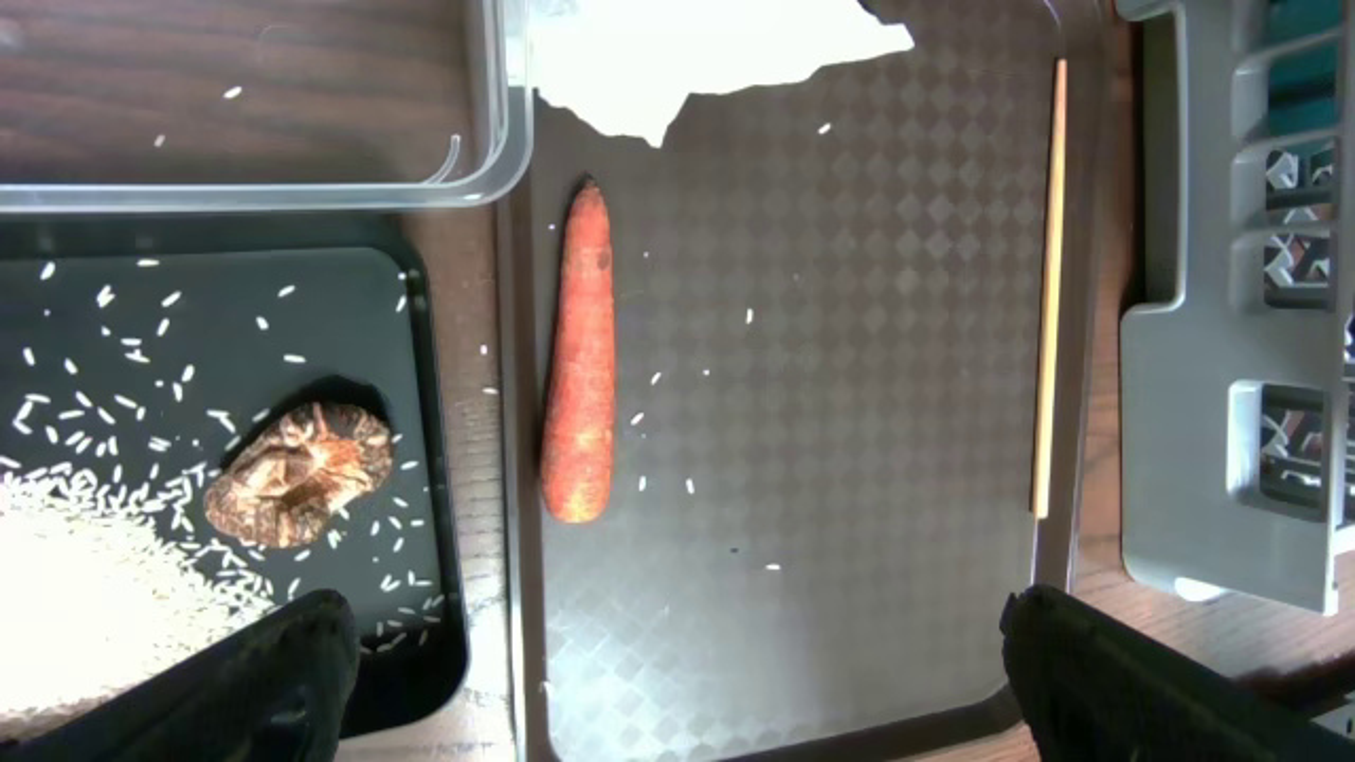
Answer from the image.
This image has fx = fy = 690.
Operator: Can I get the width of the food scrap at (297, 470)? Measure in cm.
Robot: about 3.9 cm
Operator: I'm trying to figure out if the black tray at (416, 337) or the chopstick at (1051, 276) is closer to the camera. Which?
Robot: the black tray
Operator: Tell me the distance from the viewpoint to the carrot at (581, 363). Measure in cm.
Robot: about 27.7 cm
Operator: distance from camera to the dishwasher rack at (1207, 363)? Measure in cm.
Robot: about 34.8 cm
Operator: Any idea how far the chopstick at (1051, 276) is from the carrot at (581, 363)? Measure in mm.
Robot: about 258 mm
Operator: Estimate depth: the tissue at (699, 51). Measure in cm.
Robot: about 26.5 cm
